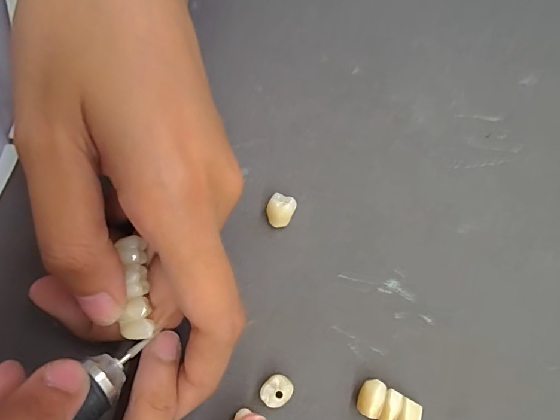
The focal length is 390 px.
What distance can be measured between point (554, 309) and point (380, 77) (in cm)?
11.2

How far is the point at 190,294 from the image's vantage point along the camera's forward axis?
106 mm

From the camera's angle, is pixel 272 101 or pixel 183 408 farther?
pixel 272 101

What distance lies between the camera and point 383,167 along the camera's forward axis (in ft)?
0.521

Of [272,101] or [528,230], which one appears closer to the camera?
[528,230]

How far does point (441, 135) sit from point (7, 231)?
17.8 centimetres

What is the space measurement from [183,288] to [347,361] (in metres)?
0.066

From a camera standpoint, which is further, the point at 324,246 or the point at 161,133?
the point at 324,246

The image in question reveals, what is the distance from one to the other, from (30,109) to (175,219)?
47mm

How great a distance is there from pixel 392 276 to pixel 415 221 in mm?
25

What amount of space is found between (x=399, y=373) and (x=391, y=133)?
0.092 m

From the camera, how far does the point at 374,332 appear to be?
136 millimetres

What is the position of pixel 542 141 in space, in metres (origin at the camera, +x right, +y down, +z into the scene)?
(0.107, -0.028, 0.158)

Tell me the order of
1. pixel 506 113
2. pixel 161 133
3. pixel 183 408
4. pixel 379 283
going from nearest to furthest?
pixel 161 133, pixel 183 408, pixel 379 283, pixel 506 113

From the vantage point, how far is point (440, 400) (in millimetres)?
131

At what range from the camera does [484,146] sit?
6.28 inches

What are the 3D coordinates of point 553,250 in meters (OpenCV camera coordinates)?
(0.102, 0.015, 0.145)

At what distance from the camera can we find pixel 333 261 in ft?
0.481

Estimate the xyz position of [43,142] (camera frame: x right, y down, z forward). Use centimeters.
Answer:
(-6.1, -1.8, 10.1)

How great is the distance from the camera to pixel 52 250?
104 millimetres

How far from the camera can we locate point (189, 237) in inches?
4.09

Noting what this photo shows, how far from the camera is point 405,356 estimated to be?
5.28 inches

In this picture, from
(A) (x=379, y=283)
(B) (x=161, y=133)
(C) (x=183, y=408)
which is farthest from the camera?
(A) (x=379, y=283)
